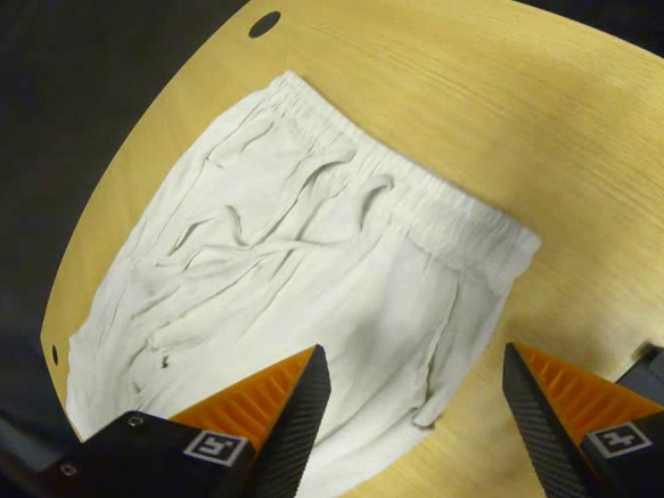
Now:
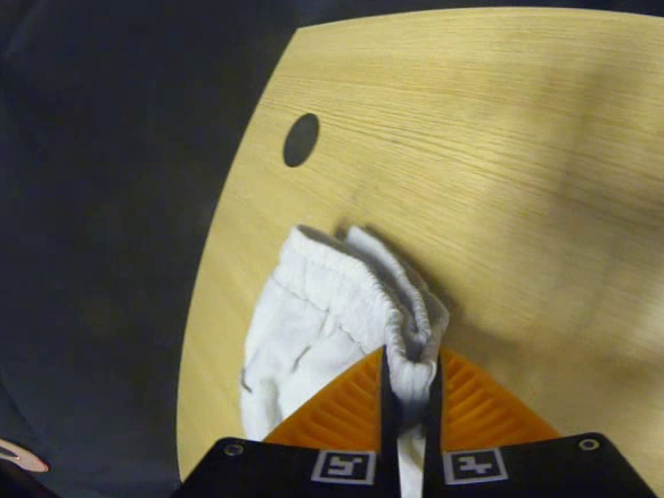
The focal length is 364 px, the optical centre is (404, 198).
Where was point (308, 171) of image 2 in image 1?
[261, 54]
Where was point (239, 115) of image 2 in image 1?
[222, 12]
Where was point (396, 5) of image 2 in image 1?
out of view
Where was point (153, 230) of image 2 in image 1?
[115, 82]
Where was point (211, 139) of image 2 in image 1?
[193, 23]
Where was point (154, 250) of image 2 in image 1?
[108, 99]
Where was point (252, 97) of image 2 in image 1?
[237, 2]
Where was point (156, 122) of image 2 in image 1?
out of view
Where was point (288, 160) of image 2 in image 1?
[249, 47]
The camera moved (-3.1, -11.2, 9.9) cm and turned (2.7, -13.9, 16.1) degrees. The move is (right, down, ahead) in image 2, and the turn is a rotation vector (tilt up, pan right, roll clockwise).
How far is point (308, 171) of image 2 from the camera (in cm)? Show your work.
In image 1: (261, 54)
Lens distortion: too large to triangulate
Depth by eye ≈ 34.9 cm
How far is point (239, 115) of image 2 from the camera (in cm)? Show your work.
In image 1: (222, 12)
Lens distortion: too large to triangulate
Depth by eye ≈ 45.2 cm
